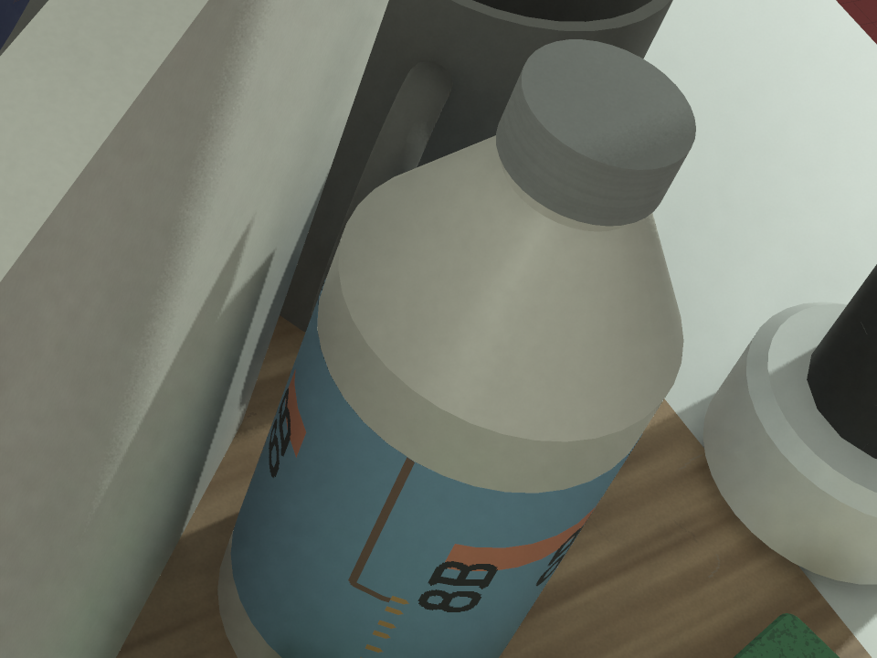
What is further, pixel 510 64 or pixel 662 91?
pixel 510 64

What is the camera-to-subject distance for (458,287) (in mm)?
281

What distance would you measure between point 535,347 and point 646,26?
4.62 inches

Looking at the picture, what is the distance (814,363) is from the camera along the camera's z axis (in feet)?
1.390

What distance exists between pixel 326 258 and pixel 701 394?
115 mm

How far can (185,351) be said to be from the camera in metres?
0.253

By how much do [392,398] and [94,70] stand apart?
0.146 m

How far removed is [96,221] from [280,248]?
16.5 cm

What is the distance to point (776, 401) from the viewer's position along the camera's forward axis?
1.365 feet

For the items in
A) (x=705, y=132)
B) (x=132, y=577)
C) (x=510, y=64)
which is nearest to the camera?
(x=132, y=577)

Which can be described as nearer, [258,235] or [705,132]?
[258,235]

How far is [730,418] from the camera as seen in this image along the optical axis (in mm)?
429

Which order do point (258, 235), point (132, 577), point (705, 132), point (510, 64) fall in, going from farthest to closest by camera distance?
point (705, 132), point (510, 64), point (132, 577), point (258, 235)

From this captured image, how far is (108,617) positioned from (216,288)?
0.278 feet

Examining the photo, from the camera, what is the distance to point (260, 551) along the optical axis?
345 millimetres

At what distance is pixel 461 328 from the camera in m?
0.282

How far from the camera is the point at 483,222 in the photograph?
280 mm

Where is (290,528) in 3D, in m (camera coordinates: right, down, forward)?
(-0.029, 0.039, 0.330)

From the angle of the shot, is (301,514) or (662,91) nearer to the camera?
(662,91)

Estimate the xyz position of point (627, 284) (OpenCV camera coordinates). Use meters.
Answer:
(0.032, -0.007, 0.284)

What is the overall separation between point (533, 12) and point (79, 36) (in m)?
0.302

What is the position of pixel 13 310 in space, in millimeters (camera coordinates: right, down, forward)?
(-35, -2, 139)

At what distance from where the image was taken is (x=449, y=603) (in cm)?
32.5
